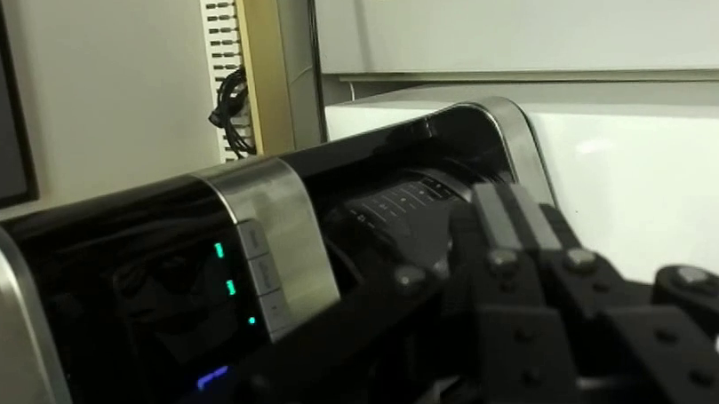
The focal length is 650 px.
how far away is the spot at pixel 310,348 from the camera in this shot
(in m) 0.102 m.
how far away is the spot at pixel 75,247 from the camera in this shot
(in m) 0.244 m.
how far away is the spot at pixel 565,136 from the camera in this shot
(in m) 0.448 m.
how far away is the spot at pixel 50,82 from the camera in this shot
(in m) 0.617 m.
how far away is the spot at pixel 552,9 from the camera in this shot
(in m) 0.562 m.
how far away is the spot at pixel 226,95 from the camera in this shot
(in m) 0.675 m.
